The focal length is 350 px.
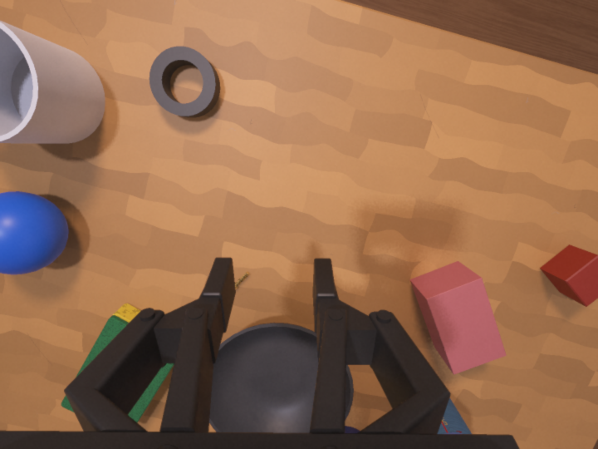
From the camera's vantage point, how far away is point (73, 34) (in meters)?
0.281

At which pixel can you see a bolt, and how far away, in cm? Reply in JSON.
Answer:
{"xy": [241, 279], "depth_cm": 32.5}

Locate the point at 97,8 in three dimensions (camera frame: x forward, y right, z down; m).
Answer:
(0.277, -0.160, -0.171)

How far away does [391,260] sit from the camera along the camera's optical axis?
32.8 centimetres

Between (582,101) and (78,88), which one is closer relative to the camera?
(78,88)

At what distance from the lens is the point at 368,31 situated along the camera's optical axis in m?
0.284

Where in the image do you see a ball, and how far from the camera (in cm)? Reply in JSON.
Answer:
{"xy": [29, 232], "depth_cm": 26.1}

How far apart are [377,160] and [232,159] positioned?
12.7 centimetres

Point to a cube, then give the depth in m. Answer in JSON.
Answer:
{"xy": [574, 273], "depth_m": 0.298}

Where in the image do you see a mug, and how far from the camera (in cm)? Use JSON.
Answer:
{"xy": [55, 95], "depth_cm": 23.2}

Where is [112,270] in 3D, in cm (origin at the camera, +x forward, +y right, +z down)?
(32.6, -17.4, 4.3)

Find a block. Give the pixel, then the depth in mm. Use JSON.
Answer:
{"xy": [458, 317], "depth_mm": 294}

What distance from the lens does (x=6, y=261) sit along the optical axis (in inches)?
10.16

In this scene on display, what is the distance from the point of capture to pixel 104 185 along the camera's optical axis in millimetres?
308

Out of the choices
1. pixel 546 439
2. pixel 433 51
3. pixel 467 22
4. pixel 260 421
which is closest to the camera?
pixel 433 51

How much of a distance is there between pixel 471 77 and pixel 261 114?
0.179 m

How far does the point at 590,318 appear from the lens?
0.344 m

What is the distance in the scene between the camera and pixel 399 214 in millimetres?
318

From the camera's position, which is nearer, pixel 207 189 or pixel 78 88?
pixel 78 88

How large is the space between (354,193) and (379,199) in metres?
0.023

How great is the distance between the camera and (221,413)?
0.332 metres

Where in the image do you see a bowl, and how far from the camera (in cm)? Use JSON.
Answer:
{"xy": [267, 380], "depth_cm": 35.0}

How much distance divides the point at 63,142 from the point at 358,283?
0.927 feet
